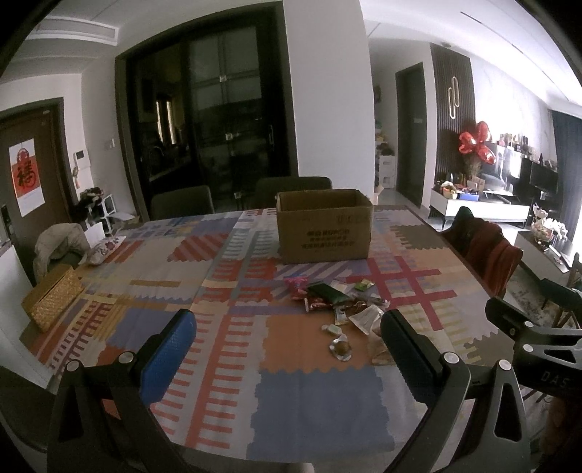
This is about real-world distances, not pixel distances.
Q: How long would a straight line from the spot at x=189, y=208 to the spot at x=284, y=185 be? Answer in a sentence.
A: From the spot at x=189, y=208 to the spot at x=284, y=185 it is 49.4 centimetres.
Q: Estimate the real-world distance between the spot at x=360, y=201 and the spot at x=135, y=364. Answer in a sentence.
A: A straight line from the spot at x=360, y=201 to the spot at x=135, y=364 would be 62.2 centimetres long.
Q: Not the pixel distance, the real one: how far is the spot at x=446, y=207 from the spot at x=127, y=258? Answer in a sentence.
A: The spot at x=446, y=207 and the spot at x=127, y=258 sit about 277.4 centimetres from each other.
Q: Identify whichever of the spot at x=127, y=258 and the spot at x=189, y=208 lies farther from the camera. Answer in a sentence.
A: Of the spot at x=127, y=258 and the spot at x=189, y=208, the more distant from the viewpoint is the spot at x=189, y=208.
Q: Depth-wise, the spot at x=284, y=185 or the spot at x=446, y=207: which comes first? Answer in a sentence.
A: The spot at x=284, y=185 and the spot at x=446, y=207 differ in depth, and the closer of them is the spot at x=284, y=185.
Q: I'd like to know which is nearer the camera: the spot at x=360, y=201 or the spot at x=135, y=364. Answer in a sentence.
A: The nearer to the camera, of the spot at x=360, y=201 and the spot at x=135, y=364, is the spot at x=135, y=364.
